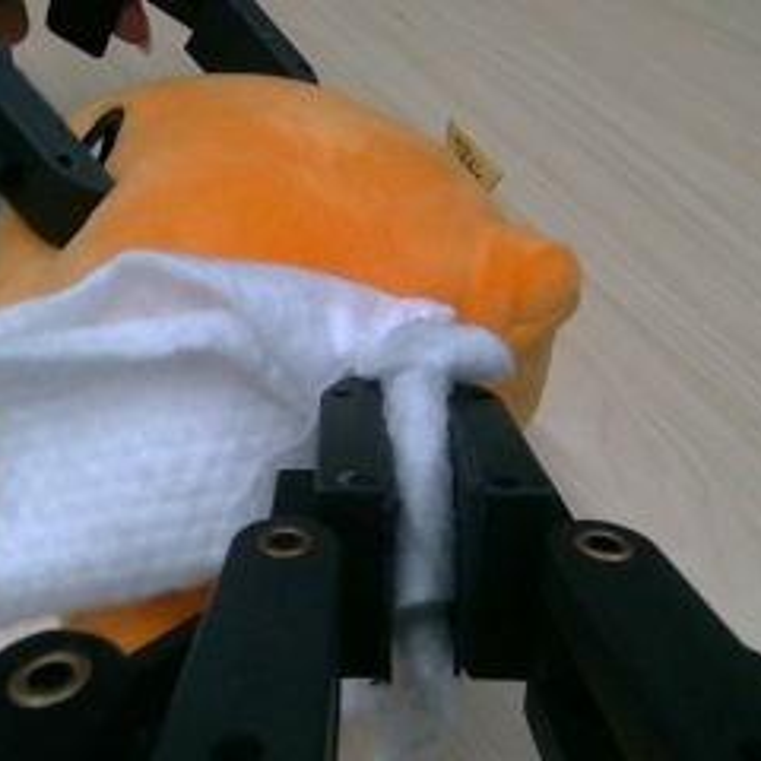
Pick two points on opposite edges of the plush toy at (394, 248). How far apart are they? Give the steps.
Actual size ≈ 8.5 cm
Endpoints: (114, 193), (578, 285)
Apparent size = √((578 − 114)² + (285 − 193)²) = 473 px
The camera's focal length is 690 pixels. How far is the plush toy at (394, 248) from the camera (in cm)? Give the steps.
Depth = focal length × actual size ÷ apparent size = 690 × 8.5 ÷ 473 = 12.4 cm
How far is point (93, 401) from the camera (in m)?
0.091
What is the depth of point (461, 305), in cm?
12.0
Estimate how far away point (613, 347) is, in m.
0.237
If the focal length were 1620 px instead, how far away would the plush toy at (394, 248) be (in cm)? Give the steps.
Depth = focal length × actual size ÷ apparent size = 1620 × 8.5 ÷ 473 = 29.1 cm
